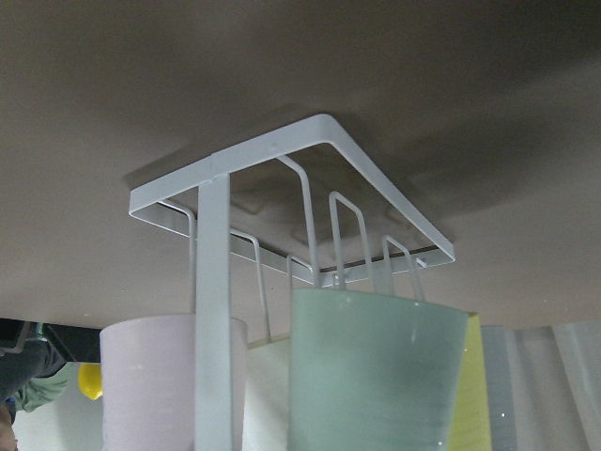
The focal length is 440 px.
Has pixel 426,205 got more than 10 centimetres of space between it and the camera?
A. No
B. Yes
B
